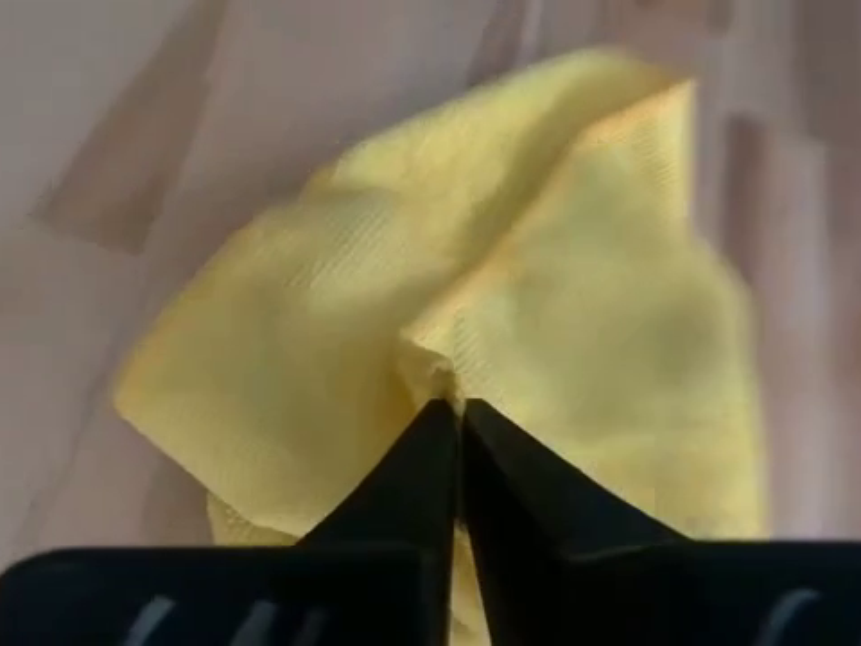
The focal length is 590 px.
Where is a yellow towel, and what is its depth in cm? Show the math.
Pixel: (481, 266)
Opposite edges: (175, 301), (741, 293)
Apparent size = √((741 - 175)² + (301 - 293)²) = 566 px
Actual size ≈ 16.6 cm
Distance = focal length · actual size / apparent size = 590 · 16.6 / 566 = 17.3 cm
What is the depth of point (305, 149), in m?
0.178
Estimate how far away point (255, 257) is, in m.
0.153
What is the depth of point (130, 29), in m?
0.179
